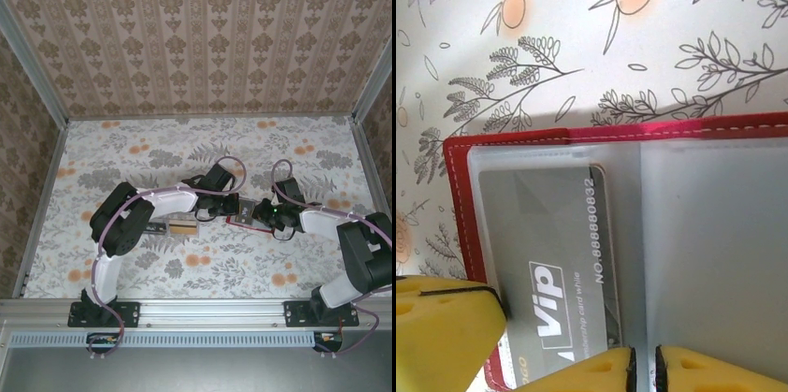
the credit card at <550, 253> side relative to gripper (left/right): Left
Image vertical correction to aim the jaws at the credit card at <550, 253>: Up
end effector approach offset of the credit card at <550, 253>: 2 cm
